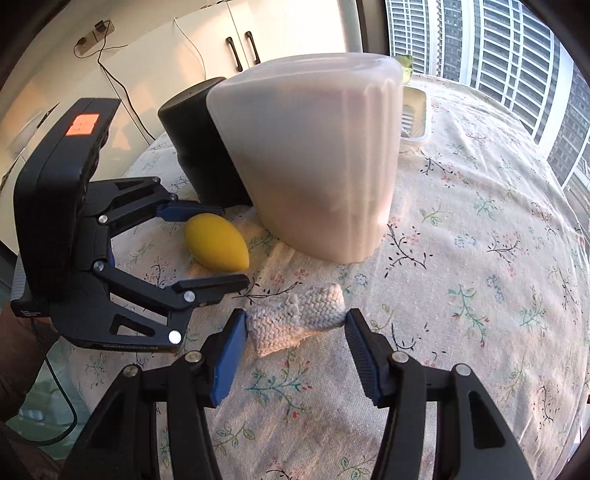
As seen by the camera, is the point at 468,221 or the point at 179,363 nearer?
the point at 179,363

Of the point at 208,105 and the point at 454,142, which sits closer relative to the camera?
the point at 208,105

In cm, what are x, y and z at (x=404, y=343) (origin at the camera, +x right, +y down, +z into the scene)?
(7.0, 5.5, 12.6)

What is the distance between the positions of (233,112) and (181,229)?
6.12 inches

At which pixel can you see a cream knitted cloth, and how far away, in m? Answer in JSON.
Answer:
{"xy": [295, 321], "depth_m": 0.112}

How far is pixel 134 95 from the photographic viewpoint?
0.387 meters

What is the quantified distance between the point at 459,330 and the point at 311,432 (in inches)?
4.65

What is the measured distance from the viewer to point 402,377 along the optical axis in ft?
0.208

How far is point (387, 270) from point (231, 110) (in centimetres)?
14.3

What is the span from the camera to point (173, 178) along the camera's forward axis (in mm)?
278

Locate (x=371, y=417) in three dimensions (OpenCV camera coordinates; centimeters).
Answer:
(4.6, 9.7, 10.7)

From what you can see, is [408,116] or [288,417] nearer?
[288,417]

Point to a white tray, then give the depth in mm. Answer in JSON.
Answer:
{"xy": [416, 114], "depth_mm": 253}

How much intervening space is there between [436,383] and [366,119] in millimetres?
107

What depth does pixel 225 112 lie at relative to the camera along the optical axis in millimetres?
98

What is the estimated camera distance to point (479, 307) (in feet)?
0.402

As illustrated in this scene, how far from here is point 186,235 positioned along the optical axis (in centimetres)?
16.2

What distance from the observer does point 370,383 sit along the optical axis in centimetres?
7.4

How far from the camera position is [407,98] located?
0.265 m
